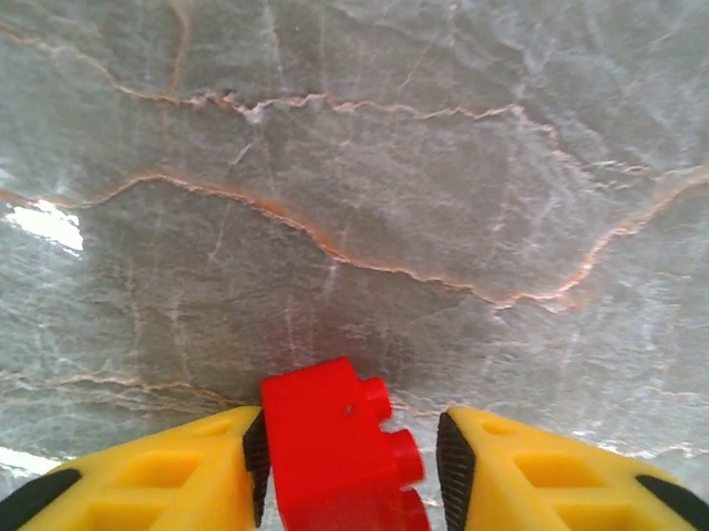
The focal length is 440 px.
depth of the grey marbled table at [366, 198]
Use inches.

3.2in

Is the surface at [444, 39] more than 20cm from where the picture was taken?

No

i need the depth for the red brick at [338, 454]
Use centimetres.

7.1cm

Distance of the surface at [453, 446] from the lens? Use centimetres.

8.1cm

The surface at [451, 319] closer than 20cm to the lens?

Yes

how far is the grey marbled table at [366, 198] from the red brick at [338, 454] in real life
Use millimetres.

45mm

